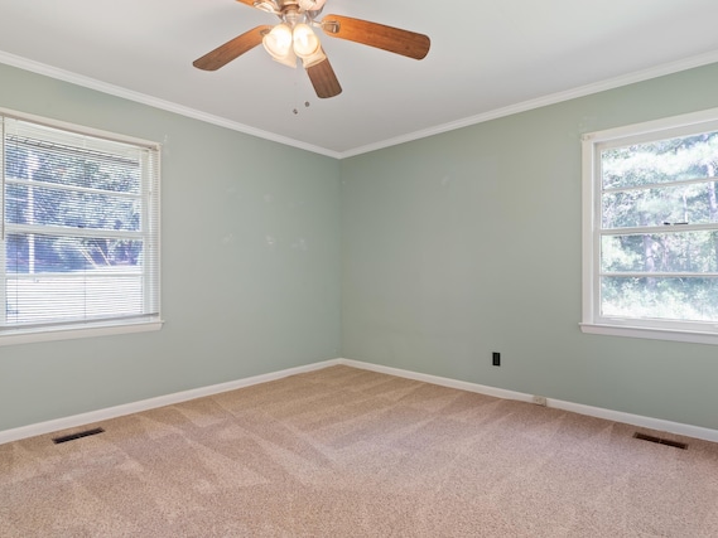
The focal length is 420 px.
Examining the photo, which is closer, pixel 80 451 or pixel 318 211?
pixel 80 451

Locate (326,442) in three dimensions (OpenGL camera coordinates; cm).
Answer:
(-21, -114, -273)

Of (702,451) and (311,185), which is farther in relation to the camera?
(311,185)

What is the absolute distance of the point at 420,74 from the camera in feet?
9.63

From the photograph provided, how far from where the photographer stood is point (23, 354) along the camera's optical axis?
2862 mm

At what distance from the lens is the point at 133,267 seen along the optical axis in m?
3.37

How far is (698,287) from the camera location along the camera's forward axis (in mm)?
2737

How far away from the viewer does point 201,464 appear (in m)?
2.45

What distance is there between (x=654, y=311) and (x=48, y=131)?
4451mm

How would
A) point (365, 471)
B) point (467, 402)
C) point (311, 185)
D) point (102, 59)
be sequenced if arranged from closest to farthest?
point (365, 471) < point (102, 59) < point (467, 402) < point (311, 185)

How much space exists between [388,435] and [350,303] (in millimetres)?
2161

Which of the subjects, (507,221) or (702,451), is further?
(507,221)

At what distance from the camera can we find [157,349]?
3.46m

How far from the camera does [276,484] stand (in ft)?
7.26

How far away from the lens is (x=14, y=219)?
283 centimetres

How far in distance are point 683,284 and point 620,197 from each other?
75 cm

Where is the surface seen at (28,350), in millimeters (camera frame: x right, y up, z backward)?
(-2210, -550, -2881)

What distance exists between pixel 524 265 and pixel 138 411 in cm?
332

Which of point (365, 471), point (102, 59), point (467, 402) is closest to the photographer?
point (365, 471)

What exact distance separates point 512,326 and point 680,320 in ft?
3.83

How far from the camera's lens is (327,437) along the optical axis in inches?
111

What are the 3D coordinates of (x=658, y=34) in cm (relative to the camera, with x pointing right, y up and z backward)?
(177, 139, -240)

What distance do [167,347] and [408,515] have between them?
8.10ft
